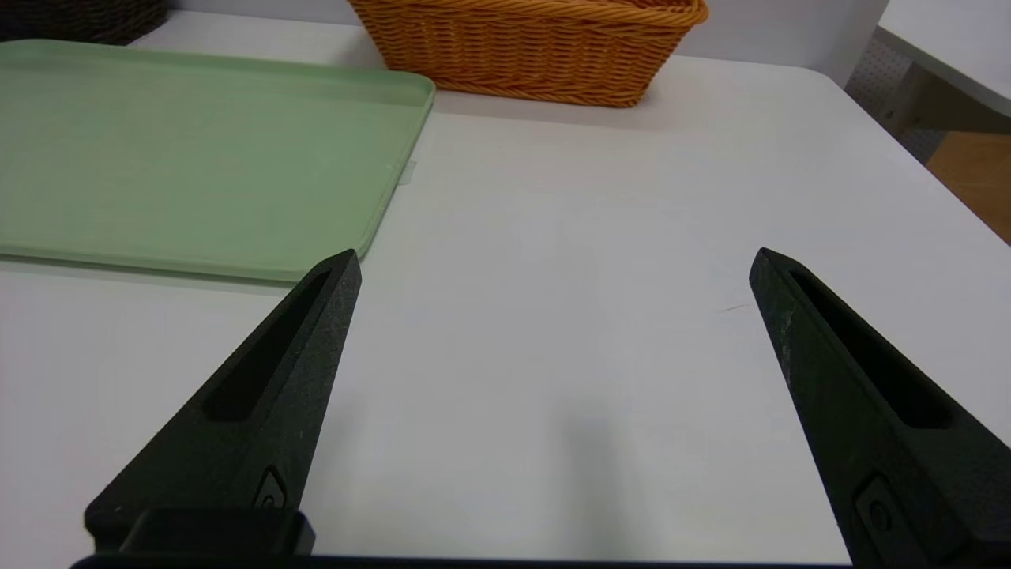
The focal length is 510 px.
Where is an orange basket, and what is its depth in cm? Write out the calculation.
Location: (537, 54)
Endpoints: (381, 53), (671, 53)
Span in pixels = 671 - 381 = 290 px
Actual span ≈ 23.9 cm
Depth = focal length × actual span / span in pixels = 510 × 23.9 / 290 = 42.0 cm
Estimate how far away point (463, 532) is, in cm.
17.8
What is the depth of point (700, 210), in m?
0.34
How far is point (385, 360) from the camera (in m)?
0.23
